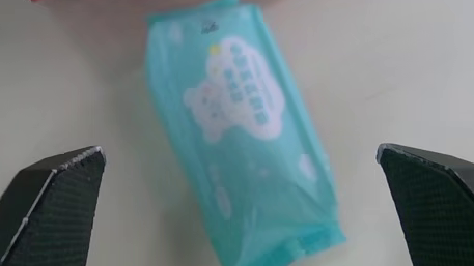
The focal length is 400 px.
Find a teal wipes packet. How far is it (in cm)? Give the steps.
Position in the image: (234, 117)
Edges: (191, 9), (293, 260)
Span in the image = sqrt((293 - 191)^2 + (260 - 9)^2) = 271 px
Actual span: about 9.7 cm
Distance from the camera = focal length * actual span / span in the image = 400 * 9.7 / 271 = 14.3 cm
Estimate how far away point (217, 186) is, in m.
0.126
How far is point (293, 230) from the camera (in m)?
0.128
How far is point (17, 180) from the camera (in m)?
0.072
